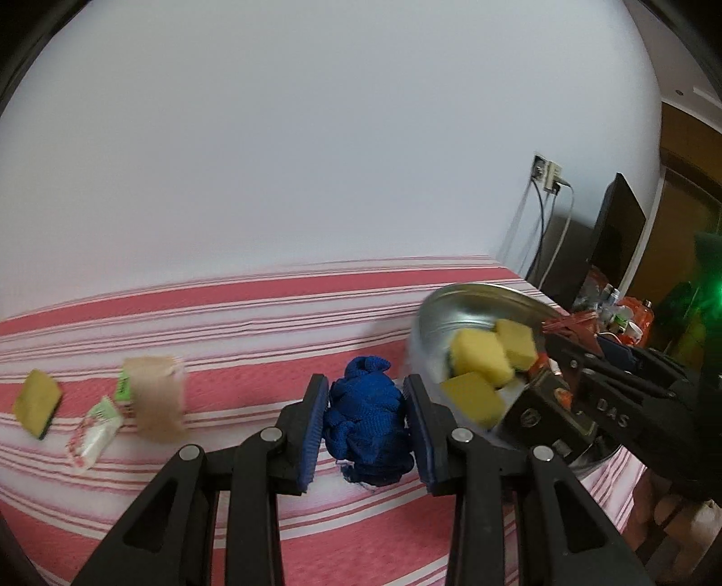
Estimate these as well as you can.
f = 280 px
Input: Distance of the spot at pixel (245, 401) relative to the spot at pixel (353, 459)? (in mm) Number only.
Output: 185
Input: Depth to the spot at pixel (263, 371), please. (in mm) Number only.
Output: 273
Input: Which one's nearer, the spot at pixel (395, 401) or the spot at pixel (472, 356)?
Output: spot at pixel (395, 401)
Input: Ranking the spot at pixel (400, 249) and the spot at pixel (353, 459) by distance from the camera, which comes out farther?
Output: spot at pixel (400, 249)
Input: Tell me the distance from the viewpoint to the spot at pixel (245, 401). (in mm) Number only.
Output: 238
